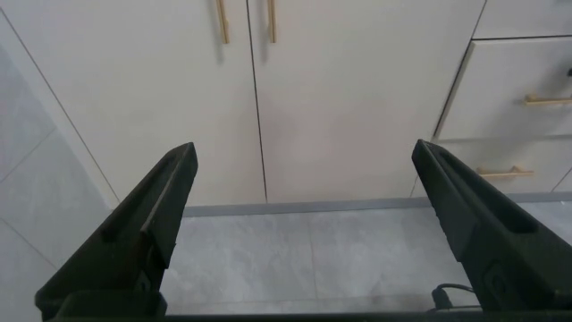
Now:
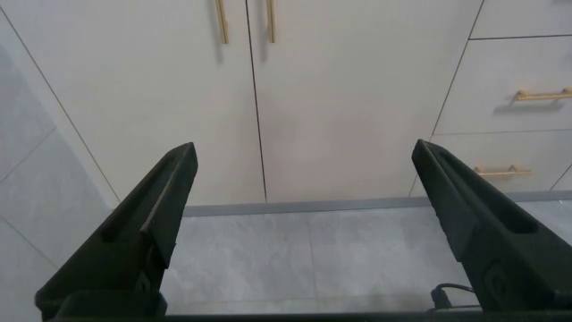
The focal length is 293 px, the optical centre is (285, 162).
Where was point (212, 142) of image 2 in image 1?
[212, 142]
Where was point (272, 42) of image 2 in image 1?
[272, 42]
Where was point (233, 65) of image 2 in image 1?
[234, 65]
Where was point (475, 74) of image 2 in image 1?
[477, 75]
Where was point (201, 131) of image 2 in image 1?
[201, 130]
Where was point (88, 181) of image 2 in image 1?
[88, 181]
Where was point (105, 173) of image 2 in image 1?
[104, 173]
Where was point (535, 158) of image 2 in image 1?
[537, 159]
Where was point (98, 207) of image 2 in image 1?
[98, 208]
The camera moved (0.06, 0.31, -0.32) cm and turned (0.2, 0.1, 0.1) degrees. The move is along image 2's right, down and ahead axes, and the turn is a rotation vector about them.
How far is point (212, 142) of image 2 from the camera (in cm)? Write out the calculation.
In image 1: (212, 142)
Lens distortion: small
With the camera's turn undone = (212, 142) rotated by (-0.2, -0.1, -0.1) degrees = (211, 143)
Disparity in x = 211 − 212 = -1 px, too small to triangulate
Estimated depth ≈ 69.1 cm
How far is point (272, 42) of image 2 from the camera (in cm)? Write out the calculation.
In image 1: (272, 42)
Lens distortion: small
With the camera's turn undone = (272, 42) rotated by (-0.2, -0.1, -0.1) degrees = (271, 43)
Disparity in x = 271 − 272 = -1 px, too small to triangulate
Estimated depth ≈ 52.7 cm
